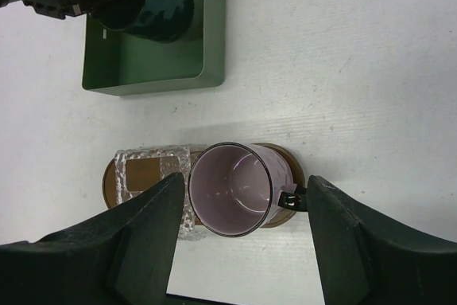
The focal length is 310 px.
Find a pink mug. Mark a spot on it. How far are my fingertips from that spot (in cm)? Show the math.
Where the fingertips would meet: at (244, 181), depth: about 14.9 cm
Pink mug: at (242, 184), depth: about 37.9 cm
Forward = object depth - fingertip depth = 37.9 - 14.9 = 23.0 cm
Right of the fingertips: about -0.7 cm
Down from the fingertips: about 3.3 cm
Straight-line distance = sqrt(forward^2 + right^2 + down^2) = sqrt(23.0^2 + (-0.7)^2 + 3.3^2) = 23.2 cm
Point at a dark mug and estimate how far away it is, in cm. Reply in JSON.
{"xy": [153, 10], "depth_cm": 33.9}
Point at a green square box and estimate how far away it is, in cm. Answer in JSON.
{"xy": [123, 64], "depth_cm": 50.2}
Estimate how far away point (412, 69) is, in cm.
34.1
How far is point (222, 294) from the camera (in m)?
0.416
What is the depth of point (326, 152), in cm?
37.2
